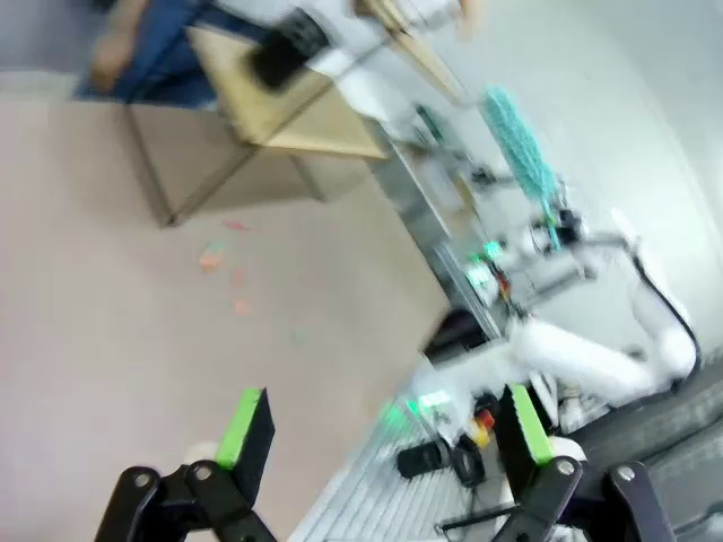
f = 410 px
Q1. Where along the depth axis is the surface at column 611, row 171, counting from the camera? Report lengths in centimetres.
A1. 249.5 centimetres

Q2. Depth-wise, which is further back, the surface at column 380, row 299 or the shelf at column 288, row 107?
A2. the surface at column 380, row 299

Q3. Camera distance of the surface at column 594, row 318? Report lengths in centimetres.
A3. 356.8 centimetres

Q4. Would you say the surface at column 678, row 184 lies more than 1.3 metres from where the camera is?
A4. yep

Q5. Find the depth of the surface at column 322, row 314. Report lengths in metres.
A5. 0.690 metres

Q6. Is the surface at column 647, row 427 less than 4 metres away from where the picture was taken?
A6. yep

